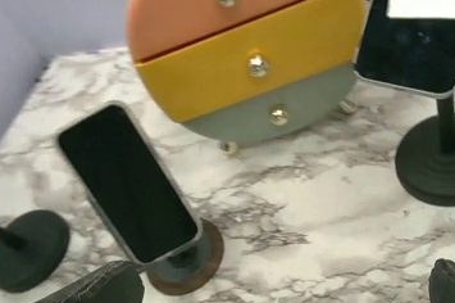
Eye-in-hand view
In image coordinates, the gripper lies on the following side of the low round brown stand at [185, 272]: right.
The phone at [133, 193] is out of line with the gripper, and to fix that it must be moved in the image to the right.
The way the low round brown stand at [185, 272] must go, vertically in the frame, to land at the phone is up.
